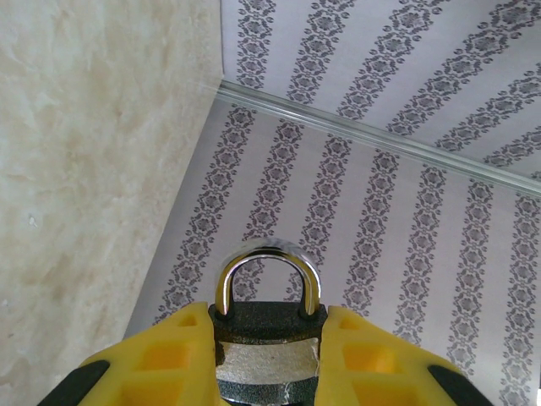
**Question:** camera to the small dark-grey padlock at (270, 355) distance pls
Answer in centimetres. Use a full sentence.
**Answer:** The small dark-grey padlock at (270, 355) lies at roughly 8.5 centimetres from the camera.

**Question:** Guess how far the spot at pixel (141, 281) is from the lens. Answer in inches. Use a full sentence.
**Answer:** The camera sees the spot at pixel (141, 281) at a depth of 26.5 inches.

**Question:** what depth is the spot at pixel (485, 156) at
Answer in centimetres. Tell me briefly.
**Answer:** The spot at pixel (485, 156) sits 85.4 centimetres from the camera.

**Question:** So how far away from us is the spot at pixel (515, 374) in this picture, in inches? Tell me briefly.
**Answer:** The depth of the spot at pixel (515, 374) is 31.0 inches.

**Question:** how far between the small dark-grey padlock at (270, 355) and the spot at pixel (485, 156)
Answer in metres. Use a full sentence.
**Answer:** The small dark-grey padlock at (270, 355) and the spot at pixel (485, 156) sit about 0.972 metres from each other.

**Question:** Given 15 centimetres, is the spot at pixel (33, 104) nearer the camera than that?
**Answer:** No.

